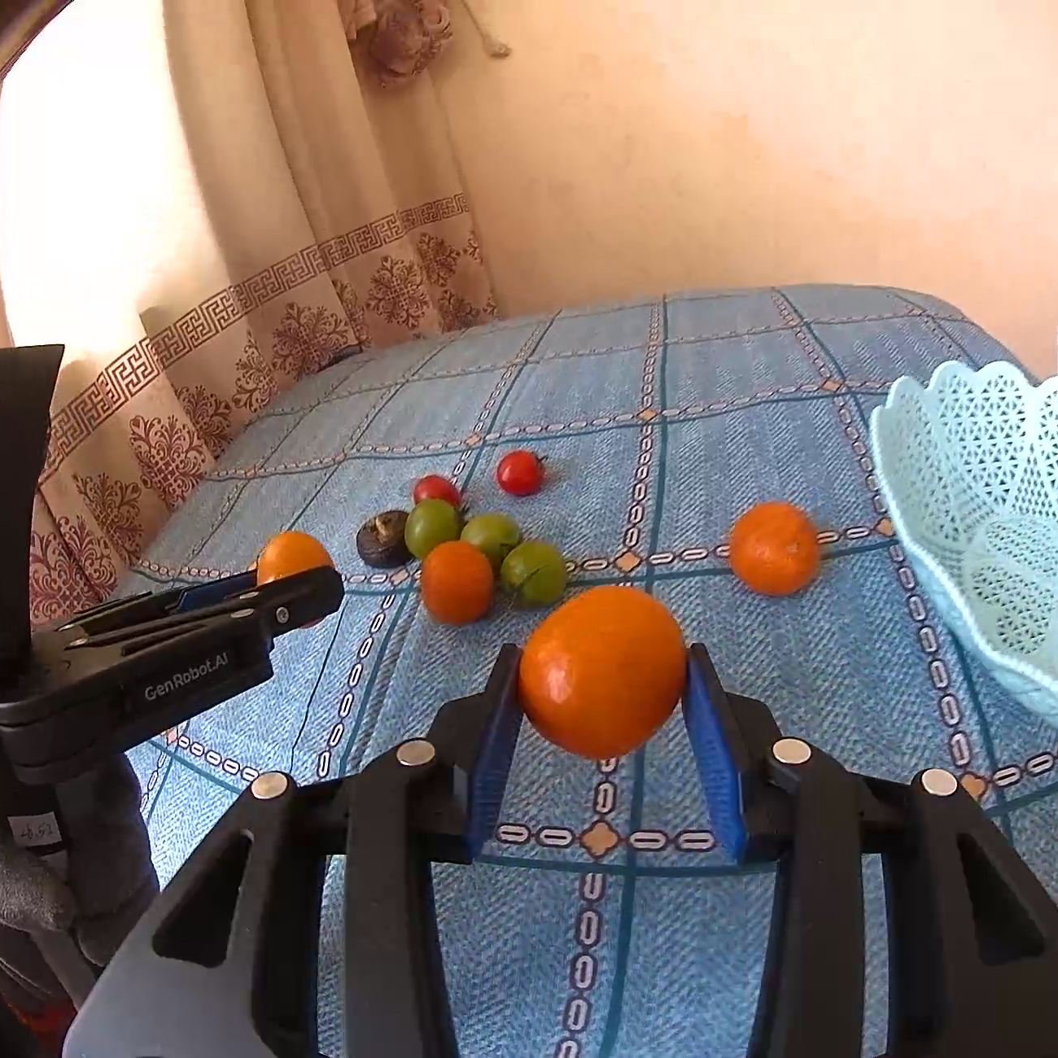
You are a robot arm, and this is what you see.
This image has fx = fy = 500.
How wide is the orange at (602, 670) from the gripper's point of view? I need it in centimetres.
That'd be about 4.0 centimetres.
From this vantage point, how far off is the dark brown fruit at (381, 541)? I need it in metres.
Around 0.258 metres.
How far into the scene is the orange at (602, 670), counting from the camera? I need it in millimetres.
The depth is 102 millimetres.
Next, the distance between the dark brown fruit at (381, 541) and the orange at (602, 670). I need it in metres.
0.199 metres or so.
